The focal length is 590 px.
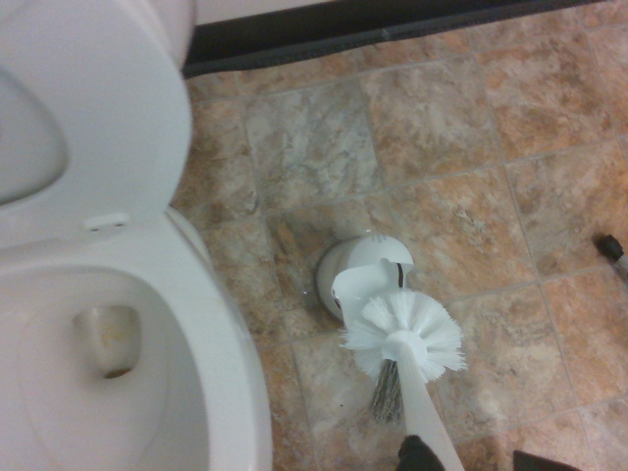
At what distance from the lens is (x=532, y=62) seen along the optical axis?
99.7 cm

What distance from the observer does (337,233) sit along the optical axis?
0.92m

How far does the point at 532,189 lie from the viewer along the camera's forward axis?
3.117 feet

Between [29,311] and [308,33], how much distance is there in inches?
23.41

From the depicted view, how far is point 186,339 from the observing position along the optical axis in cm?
51.2

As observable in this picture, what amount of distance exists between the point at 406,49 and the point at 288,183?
304 mm

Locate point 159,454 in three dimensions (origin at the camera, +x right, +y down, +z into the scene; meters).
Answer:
(-0.162, 0.236, 0.628)

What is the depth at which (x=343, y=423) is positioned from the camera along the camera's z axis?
85.5 cm

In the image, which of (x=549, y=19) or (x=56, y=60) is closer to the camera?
(x=56, y=60)

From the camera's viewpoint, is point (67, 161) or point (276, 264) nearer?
point (67, 161)

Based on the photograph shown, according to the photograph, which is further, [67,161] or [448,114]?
[448,114]

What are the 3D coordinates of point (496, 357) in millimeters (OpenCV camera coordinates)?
(268, 189, 886)

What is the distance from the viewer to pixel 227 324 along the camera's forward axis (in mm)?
517

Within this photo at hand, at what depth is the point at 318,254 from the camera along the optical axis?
0.91 metres

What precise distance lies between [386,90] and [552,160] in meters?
0.29

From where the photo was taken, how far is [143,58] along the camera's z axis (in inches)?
12.17

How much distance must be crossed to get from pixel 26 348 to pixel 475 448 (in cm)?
60.9
